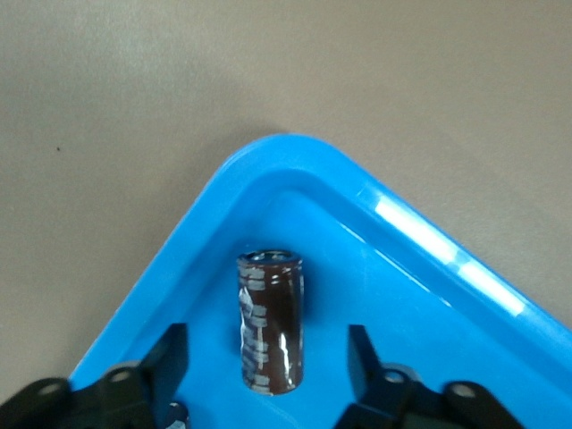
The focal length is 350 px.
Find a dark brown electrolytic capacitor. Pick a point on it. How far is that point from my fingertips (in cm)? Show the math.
Where the fingertips would meet: pixel (267, 349), depth ≈ 16.4 cm
Dark brown electrolytic capacitor: pixel (270, 333), depth ≈ 15.5 cm
Ahead = object depth - fingertip depth = 15.5 - 16.4 = -0.9 cm
Right of the fingertips ≈ 0.2 cm
Down from the fingertips ≈ -1.0 cm
Total distance = sqrt(ahead^2 + right^2 + down^2) = sqrt((-0.9)^2 + 0.2^2 + (-1.0)^2) = 1.4 cm
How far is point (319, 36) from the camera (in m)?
0.163
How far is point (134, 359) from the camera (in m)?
0.161
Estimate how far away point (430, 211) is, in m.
0.173
